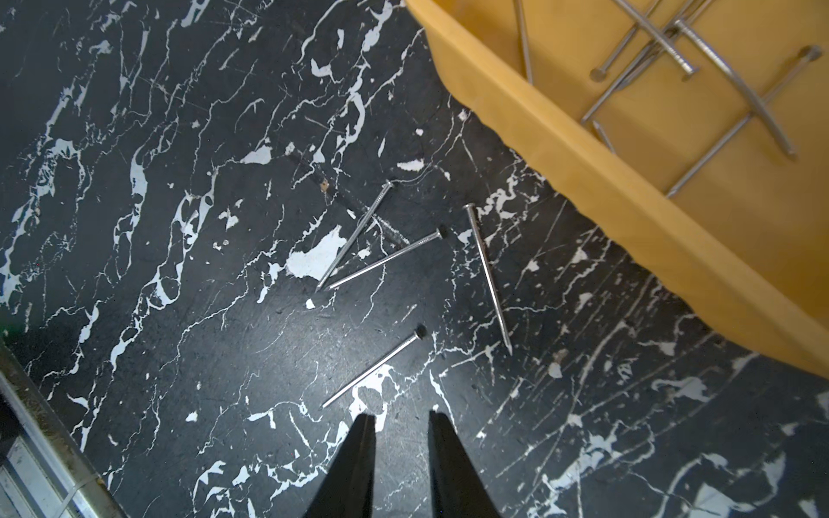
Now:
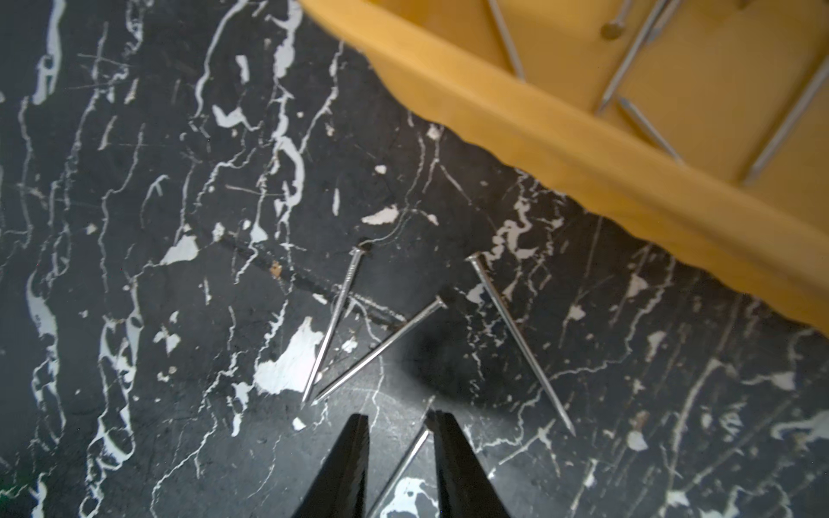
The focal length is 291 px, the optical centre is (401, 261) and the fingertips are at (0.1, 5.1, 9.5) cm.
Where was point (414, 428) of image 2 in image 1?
[396, 327]
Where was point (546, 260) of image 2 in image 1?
[520, 223]
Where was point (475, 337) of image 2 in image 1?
[456, 267]
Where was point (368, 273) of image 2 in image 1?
[391, 203]
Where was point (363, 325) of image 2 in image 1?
[377, 240]
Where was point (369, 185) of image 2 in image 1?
[408, 141]
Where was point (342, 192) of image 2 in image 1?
[387, 141]
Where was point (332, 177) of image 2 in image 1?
[383, 129]
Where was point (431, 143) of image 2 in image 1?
[459, 122]
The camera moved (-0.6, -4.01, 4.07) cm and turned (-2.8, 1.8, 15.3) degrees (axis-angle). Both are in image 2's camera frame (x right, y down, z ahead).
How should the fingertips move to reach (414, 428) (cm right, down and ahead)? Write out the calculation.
Match in image 1: (396, 327)
Lens distortion: small
With the camera's turn undone = (396, 327) rotated by (2.8, -1.8, -15.3) degrees = (403, 313)
Shift in y = 313 − 428 = -115 px
Pixels from centre = 313 − 261 = 52 px
Depth = (focal length × move down − pixels from centre × move ahead) / shift = (291 × (-4.01) − 52 × 4.07) / (-115) = (-1166.91 − 211.64) / (-115) = -1378.55 / (-115) = 12.0 cm
Right of the camera ≈ 0.5 cm
Down from the camera ≈ 6.4 cm
From the fingertips = (right, down, depth) − fingertips = (0.5, 6.4, 12.0) − (0.1, 5.1, 9.5) = (0.4, 1.3, 2.5) cm
Between the fingers? no
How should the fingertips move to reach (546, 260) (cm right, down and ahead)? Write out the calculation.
Match in image 1: (520, 223)
Lens distortion: small
With the camera's turn undone = (520, 223) rotated by (2.8, -1.8, -15.3) degrees = (495, 180)
Shift in y = 180 − 260 = -80 px
Pixels from centre = 180 − 261 = -81 px
Depth = (focal length × move down − pixels from centre × move ahead) / shift = (291 × (-4.01) − (-81) × 4.07) / (-80) = (-1166.91 − (-329.67)) / (-80) = -837.24 / (-80) = 10.5 cm
Right of the camera = (x − centre x) × depth / focal length = (546 − 401) × 10.5 / 291 = 5.2 cm
Down from the camera = (y − centre y) × depth / focal length = (260 − 261) × 10.5 / 291 = 0.0 cm
From the fingertips = (right, down, depth) − fingertips = (5.2, 0.0, 10.5) − (0.1, 5.1, 9.5) = (5.1, -5.1, 1.0) cm
Between the fingers? no
